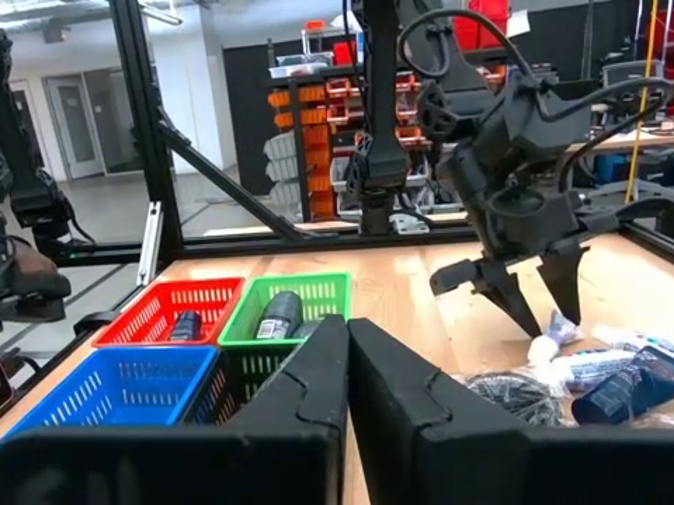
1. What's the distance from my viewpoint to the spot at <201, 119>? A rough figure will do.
I'd estimate 435 cm.
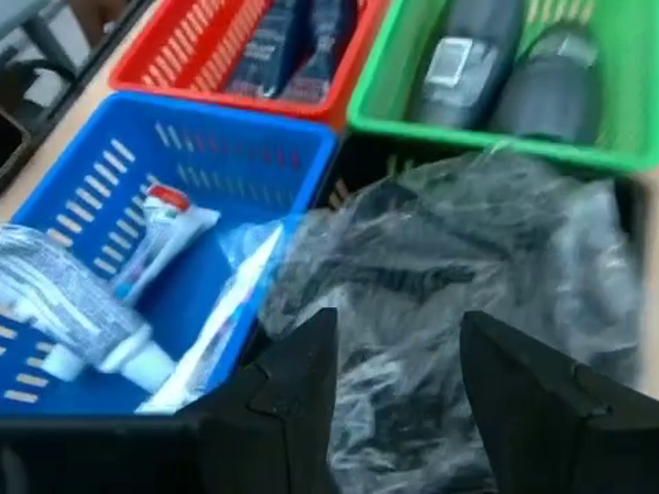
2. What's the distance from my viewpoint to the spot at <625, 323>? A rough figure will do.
I'd estimate 11 cm.
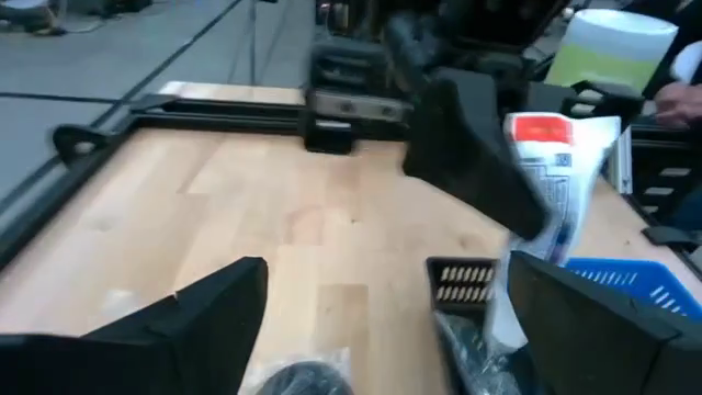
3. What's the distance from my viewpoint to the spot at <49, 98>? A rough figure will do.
I'd estimate 232 cm.
